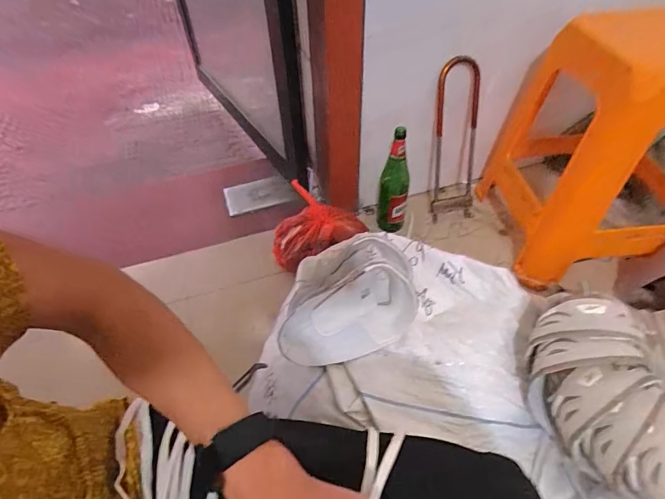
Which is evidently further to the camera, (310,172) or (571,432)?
(310,172)

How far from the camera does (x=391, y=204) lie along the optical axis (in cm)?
93.4

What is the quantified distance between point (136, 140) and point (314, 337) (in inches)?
40.31

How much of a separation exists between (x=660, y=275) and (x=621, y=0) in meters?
0.71

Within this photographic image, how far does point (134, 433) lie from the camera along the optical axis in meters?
0.35

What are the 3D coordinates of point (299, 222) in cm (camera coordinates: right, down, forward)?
(-7.6, -6.2, 89.3)

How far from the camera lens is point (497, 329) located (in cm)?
69.5

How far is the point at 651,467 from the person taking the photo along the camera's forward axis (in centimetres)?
50.0

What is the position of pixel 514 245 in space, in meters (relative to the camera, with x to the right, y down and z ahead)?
(0.452, -0.009, 0.961)

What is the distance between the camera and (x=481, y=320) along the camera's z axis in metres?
0.71

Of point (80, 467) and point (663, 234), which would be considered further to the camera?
point (663, 234)

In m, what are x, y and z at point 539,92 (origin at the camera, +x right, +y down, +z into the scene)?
(0.483, -0.364, 0.905)

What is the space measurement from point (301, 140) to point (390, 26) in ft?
1.93

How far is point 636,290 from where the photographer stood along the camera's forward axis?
834 mm

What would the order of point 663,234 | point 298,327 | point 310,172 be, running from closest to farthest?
point 298,327 < point 663,234 < point 310,172

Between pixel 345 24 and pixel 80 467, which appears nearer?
pixel 80 467

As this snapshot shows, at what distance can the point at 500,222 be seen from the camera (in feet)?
3.26

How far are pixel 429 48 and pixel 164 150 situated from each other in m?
0.93

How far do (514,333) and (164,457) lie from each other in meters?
0.59

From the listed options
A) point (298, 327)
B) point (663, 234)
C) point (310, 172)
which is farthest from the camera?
point (310, 172)

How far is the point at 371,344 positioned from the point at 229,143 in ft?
2.83

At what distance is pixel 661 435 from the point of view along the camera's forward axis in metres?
0.51

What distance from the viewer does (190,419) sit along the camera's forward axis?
279mm
